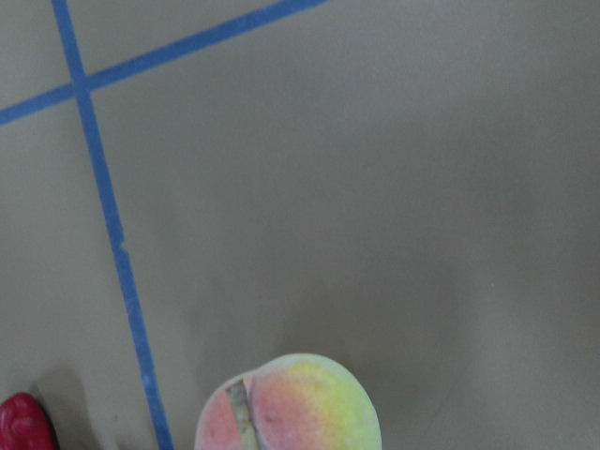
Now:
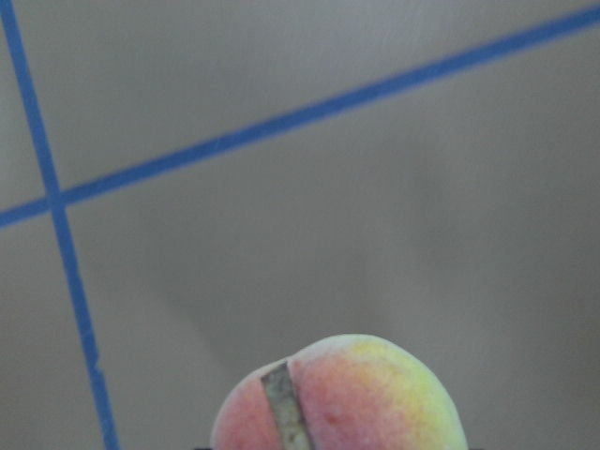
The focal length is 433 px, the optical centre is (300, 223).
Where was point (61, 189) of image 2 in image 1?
[86, 74]
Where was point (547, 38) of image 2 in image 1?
out of view
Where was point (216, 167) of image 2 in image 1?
[237, 42]
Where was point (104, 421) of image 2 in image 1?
[129, 300]
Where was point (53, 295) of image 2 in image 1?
[80, 179]
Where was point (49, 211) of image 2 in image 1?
[74, 97]
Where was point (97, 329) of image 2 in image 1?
[122, 211]
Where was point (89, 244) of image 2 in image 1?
[113, 126]
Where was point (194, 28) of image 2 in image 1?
out of view
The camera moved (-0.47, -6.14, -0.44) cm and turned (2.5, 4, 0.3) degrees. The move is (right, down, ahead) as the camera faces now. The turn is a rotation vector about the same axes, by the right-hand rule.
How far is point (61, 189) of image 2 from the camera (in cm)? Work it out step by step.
Same point in image 1: (86, 74)
Lens distortion: small
Without the rotation = (86, 74) rotated by (-2.5, -4, -0.3) degrees = (50, 91)
Parallax in y = 91 - 189 = -98 px
Pixels from centre = 91 - 223 = -132 px
Depth = (focal length × move down - pixels from centre × move ahead) / parallax = (433 × (-6.14) - (-132) × (-0.44)) / (-98) = (-2658.62 - 58.08) / (-98) = -2716.7 / (-98) = 27.7 cm
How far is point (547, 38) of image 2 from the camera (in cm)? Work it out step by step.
Same point in image 1: out of view, so can't triangulate
Depth ≈ 23.7 cm
